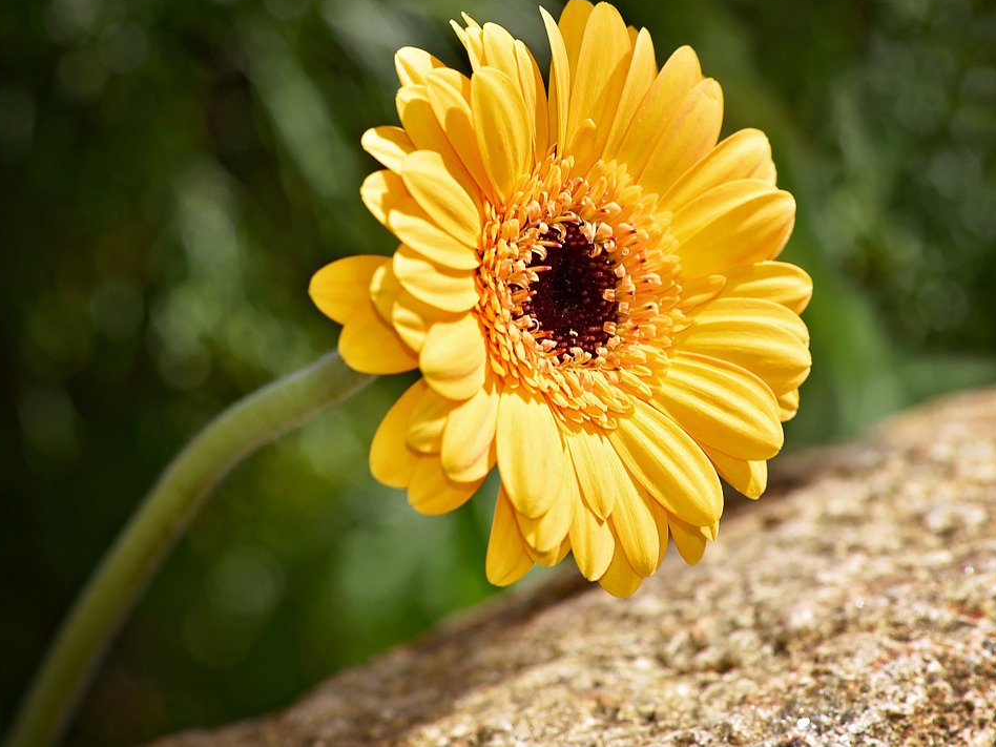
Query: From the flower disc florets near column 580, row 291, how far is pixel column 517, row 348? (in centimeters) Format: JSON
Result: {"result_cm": 2.0}
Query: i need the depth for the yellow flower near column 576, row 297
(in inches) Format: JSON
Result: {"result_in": 10.8}
